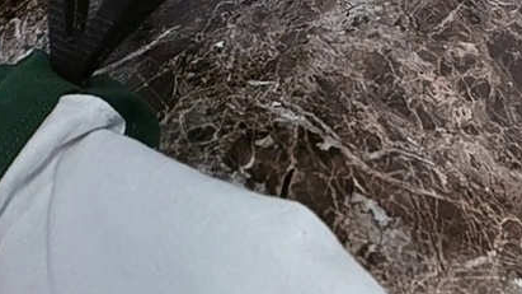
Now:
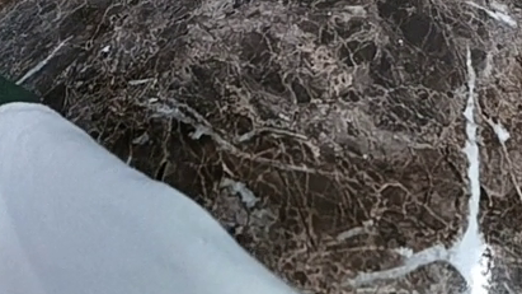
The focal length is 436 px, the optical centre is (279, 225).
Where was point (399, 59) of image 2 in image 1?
[510, 100]
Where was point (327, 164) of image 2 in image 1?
[453, 192]
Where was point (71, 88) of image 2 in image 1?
[181, 78]
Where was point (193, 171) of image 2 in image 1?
[323, 182]
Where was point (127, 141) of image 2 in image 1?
[249, 142]
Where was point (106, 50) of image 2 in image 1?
[219, 45]
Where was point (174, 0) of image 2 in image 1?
[290, 8]
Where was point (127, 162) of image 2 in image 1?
[250, 163]
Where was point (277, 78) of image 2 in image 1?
[402, 101]
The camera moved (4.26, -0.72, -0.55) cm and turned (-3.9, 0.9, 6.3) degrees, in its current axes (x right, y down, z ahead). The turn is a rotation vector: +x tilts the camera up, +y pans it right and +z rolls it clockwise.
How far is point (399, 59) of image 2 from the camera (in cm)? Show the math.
Same point in image 1: (510, 100)
Lens distortion: too large to triangulate
Depth by eye ~ 17.6 cm
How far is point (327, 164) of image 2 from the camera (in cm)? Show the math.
Same point in image 1: (453, 192)
Lens distortion: too large to triangulate
Depth by eye ~ 15.8 cm
